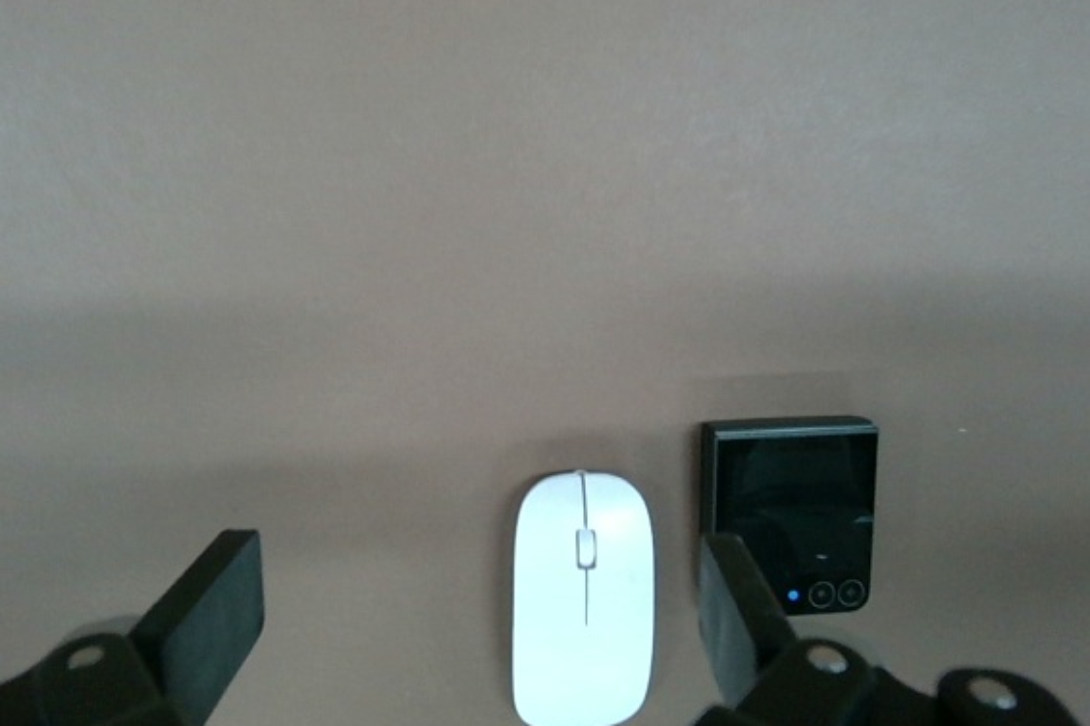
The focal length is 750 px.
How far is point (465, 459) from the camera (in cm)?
30.8
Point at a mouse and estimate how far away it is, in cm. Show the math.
Location: (584, 544)
Edge pixels: (513, 600), (653, 600)
Size in pixels = 653 - 513 = 140 px
Physical size ≈ 5.6 cm
Depth = focal length · physical size / size in pixels = 750 · 5.6 / 140 = 30.0 cm
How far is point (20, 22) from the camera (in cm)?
27.5
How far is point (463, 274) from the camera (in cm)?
30.1
